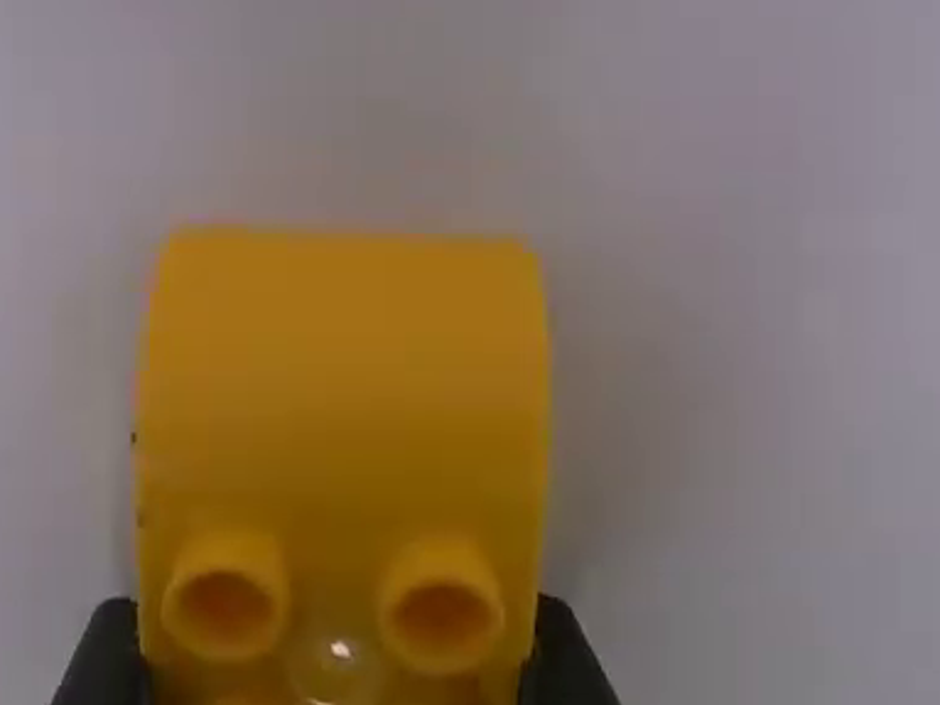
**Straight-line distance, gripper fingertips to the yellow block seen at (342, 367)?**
About 4.0cm straight-line.

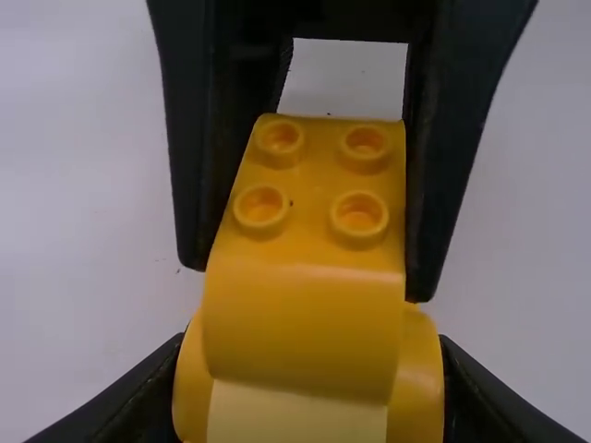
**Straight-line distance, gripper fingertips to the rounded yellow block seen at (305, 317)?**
About 4.1cm straight-line.

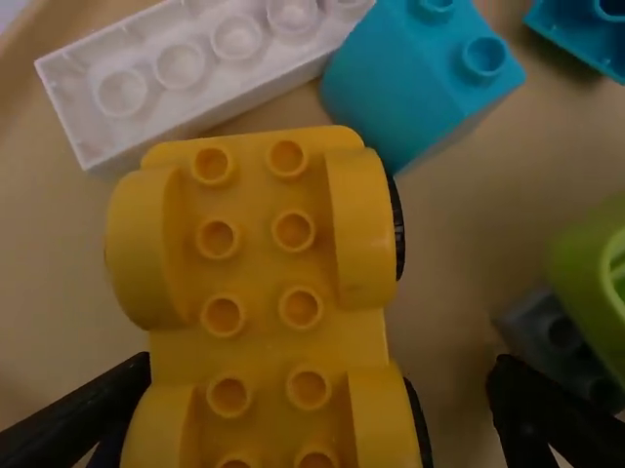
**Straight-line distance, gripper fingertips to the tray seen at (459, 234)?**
About 5.3cm straight-line.

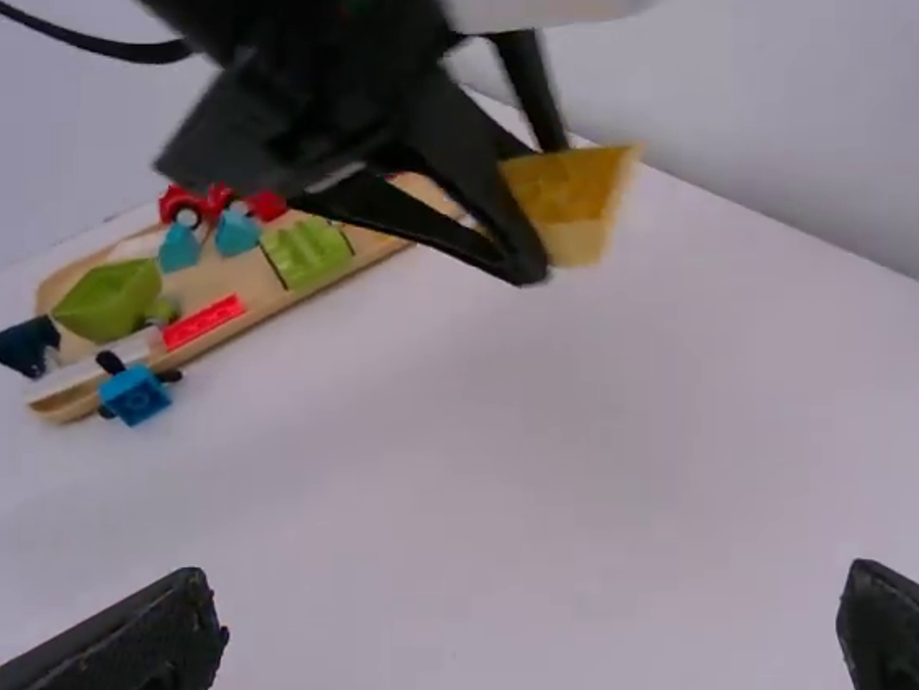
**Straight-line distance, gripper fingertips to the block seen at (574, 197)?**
About 12.3cm straight-line.

